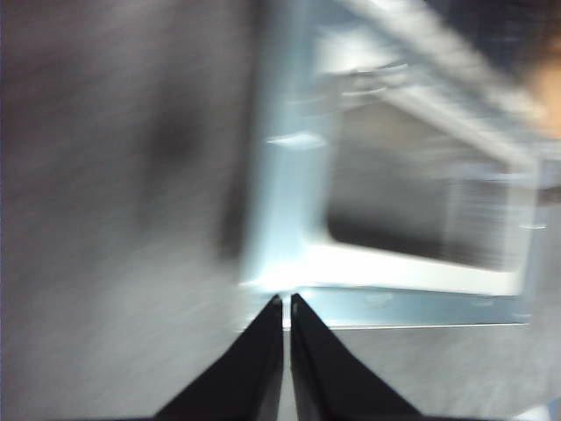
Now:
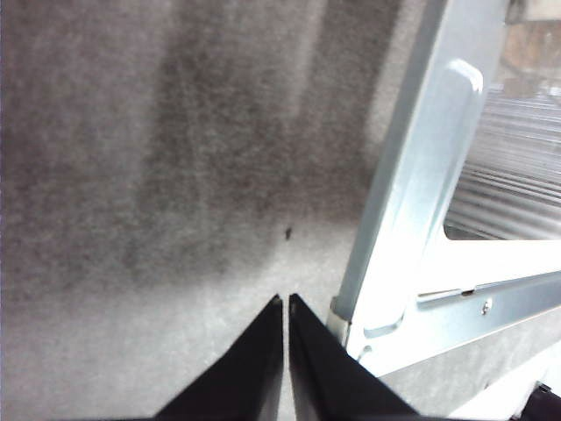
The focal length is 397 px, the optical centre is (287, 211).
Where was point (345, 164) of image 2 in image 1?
hidden
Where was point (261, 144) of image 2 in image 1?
[211, 194]
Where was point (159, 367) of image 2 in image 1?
[145, 346]
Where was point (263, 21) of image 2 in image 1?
[207, 124]
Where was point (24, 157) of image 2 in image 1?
[72, 196]
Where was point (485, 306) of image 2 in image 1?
[384, 302]
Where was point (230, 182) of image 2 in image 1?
[192, 217]
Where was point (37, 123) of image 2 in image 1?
[80, 178]
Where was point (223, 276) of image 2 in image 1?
[190, 283]
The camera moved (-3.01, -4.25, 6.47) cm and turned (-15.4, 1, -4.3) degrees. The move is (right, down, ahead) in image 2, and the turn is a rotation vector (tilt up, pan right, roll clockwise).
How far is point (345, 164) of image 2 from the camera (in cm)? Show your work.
Same point in image 1: hidden, so can't triangulate
Estimated depth ≈ 14.8 cm
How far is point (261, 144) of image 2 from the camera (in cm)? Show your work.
Same point in image 1: (211, 194)
Lens distortion: small
Without the rotation = (211, 194) rotated by (15.4, -1, 4.3) degrees = (205, 77)
Disparity in y = 77 - 144 = -67 px
Pixels from centre = 77 - 211 = -134 px
Depth = (focal length * move down - pixels from centre * move ahead) / disparity = (397 * (-4.25) - (-134) * 6.47) / (-67) = (-1687.25 - (-866.98)) / (-67) = -820.27 / (-67) = 12.2 cm
